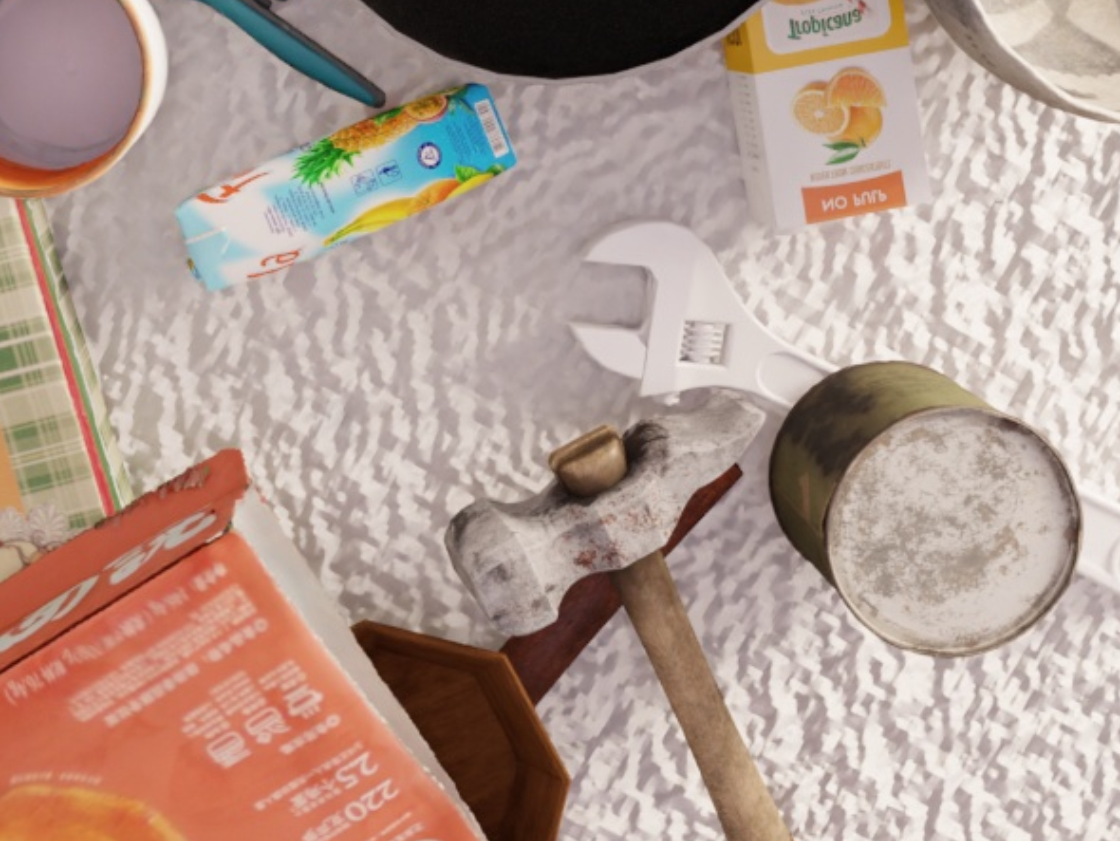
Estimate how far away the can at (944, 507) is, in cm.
63.3
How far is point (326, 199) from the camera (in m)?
0.629
